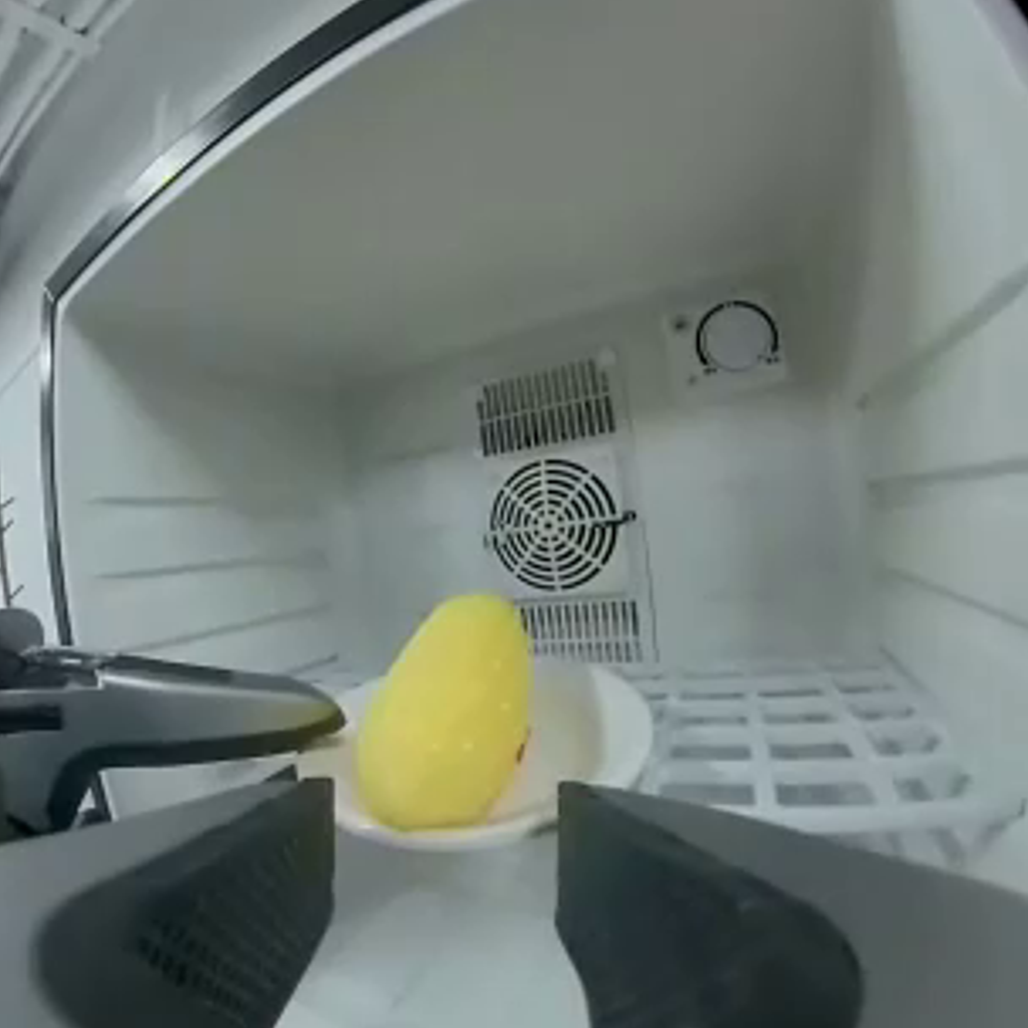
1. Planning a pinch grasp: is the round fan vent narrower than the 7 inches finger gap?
Yes
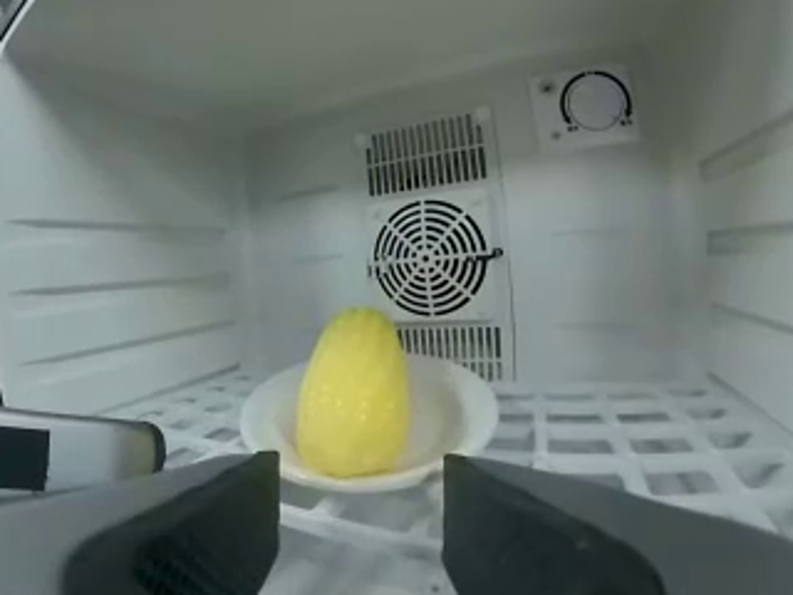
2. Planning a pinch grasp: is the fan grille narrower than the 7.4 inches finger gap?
Yes
